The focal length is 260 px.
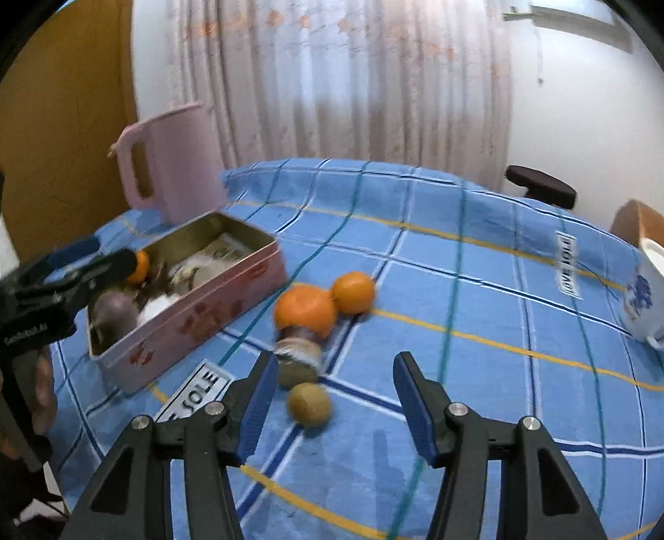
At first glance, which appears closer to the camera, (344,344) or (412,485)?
(412,485)

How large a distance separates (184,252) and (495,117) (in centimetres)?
231.4

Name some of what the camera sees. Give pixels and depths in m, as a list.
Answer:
- pink jug (172, 163): 0.361 m
- cut purple fruit (297, 344): 0.156 m
- metal tin (211, 313): 0.197 m

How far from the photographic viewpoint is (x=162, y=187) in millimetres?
380

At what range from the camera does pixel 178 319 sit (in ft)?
0.572

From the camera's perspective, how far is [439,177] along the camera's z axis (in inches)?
13.22

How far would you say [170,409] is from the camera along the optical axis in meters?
0.143

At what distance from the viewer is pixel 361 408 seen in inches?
5.80

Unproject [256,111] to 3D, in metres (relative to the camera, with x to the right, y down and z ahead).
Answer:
(-0.303, -0.641, 0.891)

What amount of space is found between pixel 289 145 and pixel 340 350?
104.1cm

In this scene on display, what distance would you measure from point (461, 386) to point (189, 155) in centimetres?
48.1

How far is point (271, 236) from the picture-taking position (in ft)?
0.778

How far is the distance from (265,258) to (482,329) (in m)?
0.196

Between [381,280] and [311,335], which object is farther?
[381,280]

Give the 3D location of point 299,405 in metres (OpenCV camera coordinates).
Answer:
(-0.018, 0.076, 0.134)

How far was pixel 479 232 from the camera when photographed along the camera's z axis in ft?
0.965

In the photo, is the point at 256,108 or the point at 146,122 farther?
the point at 256,108

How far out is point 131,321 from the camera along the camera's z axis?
0.192m
